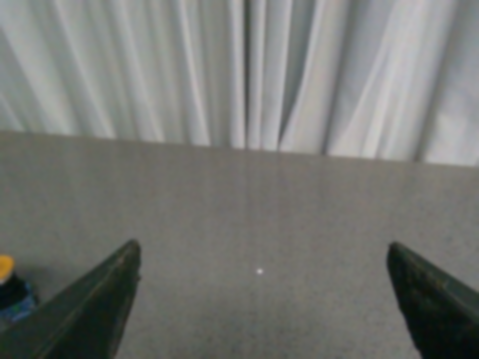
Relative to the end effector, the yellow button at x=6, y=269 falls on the left.
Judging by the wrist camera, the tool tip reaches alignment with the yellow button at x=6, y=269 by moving down.
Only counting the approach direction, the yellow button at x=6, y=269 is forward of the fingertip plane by one hundred forty-eight millimetres.
